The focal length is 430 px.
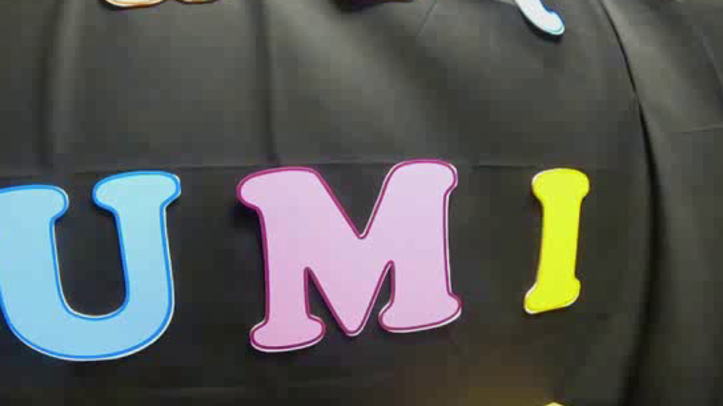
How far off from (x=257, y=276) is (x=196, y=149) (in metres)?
0.23

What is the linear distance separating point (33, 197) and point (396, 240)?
22.34 inches

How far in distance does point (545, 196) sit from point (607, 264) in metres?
0.27

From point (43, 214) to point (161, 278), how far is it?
0.21 metres

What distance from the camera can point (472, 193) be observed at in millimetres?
733

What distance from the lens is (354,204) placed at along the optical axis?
0.66 meters

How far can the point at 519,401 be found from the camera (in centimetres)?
78.7

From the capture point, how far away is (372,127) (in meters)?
0.68

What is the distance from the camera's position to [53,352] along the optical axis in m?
0.48

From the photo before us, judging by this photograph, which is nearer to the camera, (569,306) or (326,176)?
(326,176)

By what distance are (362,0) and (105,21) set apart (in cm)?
45.5

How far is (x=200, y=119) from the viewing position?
59.7 centimetres

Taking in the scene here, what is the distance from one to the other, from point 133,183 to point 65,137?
0.14 metres

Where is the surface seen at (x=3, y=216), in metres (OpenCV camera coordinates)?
(-0.523, 0.012, 0.467)

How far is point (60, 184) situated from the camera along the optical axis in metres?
0.51

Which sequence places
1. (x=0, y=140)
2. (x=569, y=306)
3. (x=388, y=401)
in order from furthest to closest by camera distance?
(x=569, y=306)
(x=388, y=401)
(x=0, y=140)

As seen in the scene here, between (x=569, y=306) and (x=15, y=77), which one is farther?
(x=569, y=306)

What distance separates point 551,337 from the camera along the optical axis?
31.57 inches

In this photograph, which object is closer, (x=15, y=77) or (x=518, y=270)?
(x=15, y=77)

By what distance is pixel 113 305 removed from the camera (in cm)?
52.4

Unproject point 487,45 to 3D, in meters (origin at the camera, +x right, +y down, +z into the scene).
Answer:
(0.273, -0.354, 0.788)

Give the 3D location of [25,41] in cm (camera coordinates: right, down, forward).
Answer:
(-53.1, -33.3, 50.4)

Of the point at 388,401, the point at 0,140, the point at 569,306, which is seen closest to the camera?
the point at 0,140
